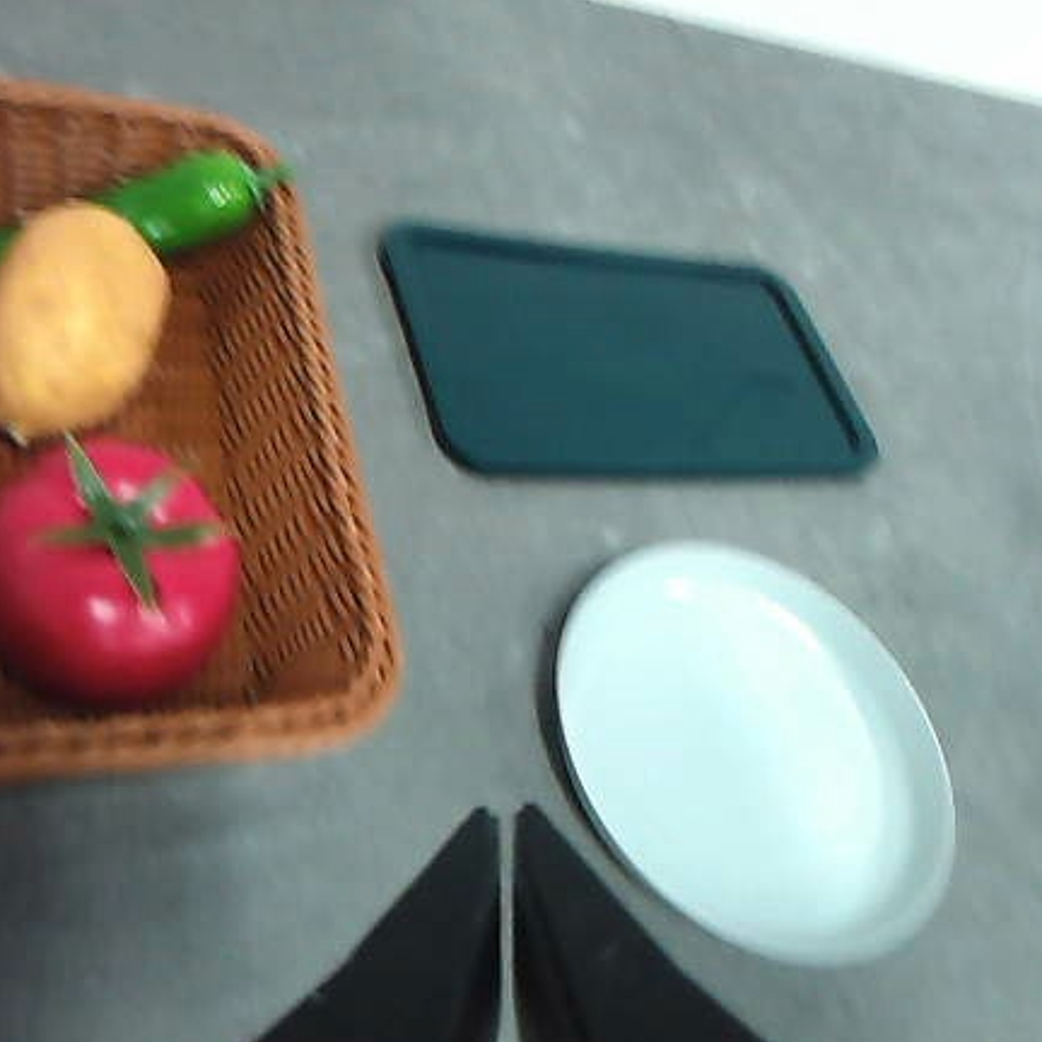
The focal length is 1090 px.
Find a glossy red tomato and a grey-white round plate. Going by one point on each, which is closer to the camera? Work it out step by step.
Glossy red tomato: pixel (107, 577), depth ≈ 31.6 cm
Grey-white round plate: pixel (756, 746), depth ≈ 47.0 cm
Compare the depths: 31.6 < 47.0
Answer: glossy red tomato
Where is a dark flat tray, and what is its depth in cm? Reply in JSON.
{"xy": [623, 355], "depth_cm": 58.4}
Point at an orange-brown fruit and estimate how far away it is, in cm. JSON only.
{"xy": [68, 322], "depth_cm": 36.6}
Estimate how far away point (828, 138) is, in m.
0.827
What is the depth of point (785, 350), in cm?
64.5
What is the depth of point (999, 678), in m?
0.564
